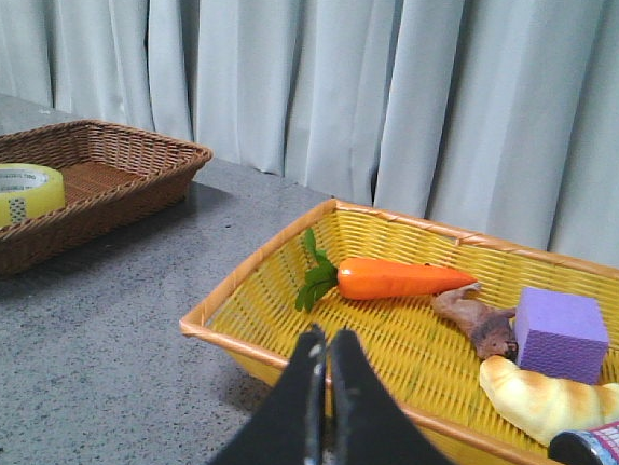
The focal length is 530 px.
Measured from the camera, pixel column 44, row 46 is 1036 millimeters away.
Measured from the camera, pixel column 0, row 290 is 501 millimeters away.
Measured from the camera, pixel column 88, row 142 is 784 millimeters away.
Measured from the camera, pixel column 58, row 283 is 519 millimeters away.
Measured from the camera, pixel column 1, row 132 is 905 millimeters away.
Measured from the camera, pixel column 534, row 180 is 639 millimeters away.
